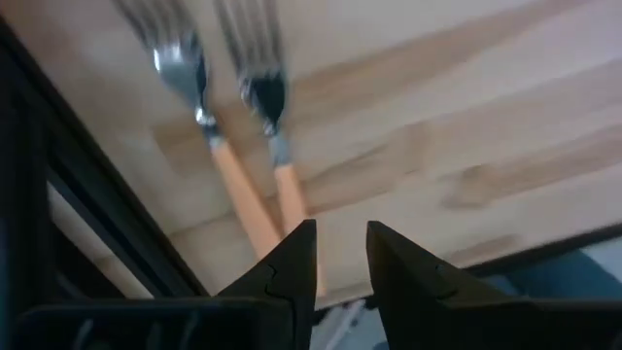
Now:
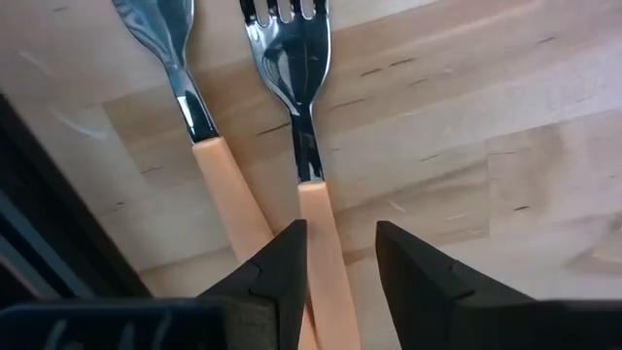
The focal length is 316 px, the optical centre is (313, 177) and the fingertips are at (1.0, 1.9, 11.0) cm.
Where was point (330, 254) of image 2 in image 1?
[297, 207]
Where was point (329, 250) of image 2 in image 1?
[296, 208]
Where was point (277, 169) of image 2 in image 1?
[261, 158]
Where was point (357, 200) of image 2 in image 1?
[311, 173]
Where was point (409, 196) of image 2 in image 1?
[342, 169]
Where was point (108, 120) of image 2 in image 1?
[152, 137]
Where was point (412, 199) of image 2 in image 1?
[344, 171]
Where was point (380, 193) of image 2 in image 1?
[324, 169]
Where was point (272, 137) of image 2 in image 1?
[256, 139]
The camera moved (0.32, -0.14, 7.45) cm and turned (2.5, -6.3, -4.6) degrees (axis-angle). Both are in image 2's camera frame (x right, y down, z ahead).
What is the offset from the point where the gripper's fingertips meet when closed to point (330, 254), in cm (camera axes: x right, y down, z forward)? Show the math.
Match in image 1: (297, 207)
Lens distortion: small
Without the rotation = (297, 207) rotated by (-2.5, 6.3, 4.6) degrees = (329, 221)
Parallax in y = 221 − 254 = -33 px
Pixels from centre = 221 − 177 = 44 px
Depth = (focal length × move down − pixels from centre × move ahead) ÷ parallax = (316 × (-0.14) − 44 × 7.45) ÷ (-33) = (-44.24 − 327.8) ÷ (-33) = -372.04 ÷ (-33) = 11.3 cm
Right of the camera = (x − centre x) × depth ÷ focal length = (330 − 313) × 11.3 ÷ 316 = 0.6 cm
Down from the camera = (y − centre y) × depth ÷ focal length = (254 − 177) × 11.3 ÷ 316 = 2.8 cm
From the fingertips = (right, down, depth) − fingertips = (0.6, 2.8, 11.3) − (1.0, 1.9, 11.0) = (-0.4, 0.9, 0.3) cm
Would the fingertips close on that exact spot? yes
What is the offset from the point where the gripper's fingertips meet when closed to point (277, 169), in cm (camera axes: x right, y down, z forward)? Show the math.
Match in image 1: (261, 158)
Lens distortion: small
Without the rotation = (261, 158) rotated by (-2.5, 6.3, 4.6) degrees = (297, 169)
Parallax in x = 297 − 277 = 20 px
Pixels from centre = 297 − 313 = -16 px
Depth = (focal length × move right − pixels from centre × move ahead) ÷ parallax = (316 × 0.32 − (-16) × 7.45) ÷ 20 = (101.12 − (-119.2)) ÷ 20 = 220.32 ÷ 20 = 11.0 cm
Right of the camera = (x − centre x) × depth ÷ focal length = (277 − 313) × 11.0 ÷ 316 = -1.3 cm
Down from the camera = (y − centre y) × depth ÷ focal length = (169 − 177) × 11.0 ÷ 316 = -0.3 cm
From the fingertips = (right, down, depth) − fingertips = (-1.3, -0.3, 11.0) − (1.0, 1.9, 11.0) = (-2.3, -2.2, 0.0) cm
Would the fingertips close on that exact spot? no
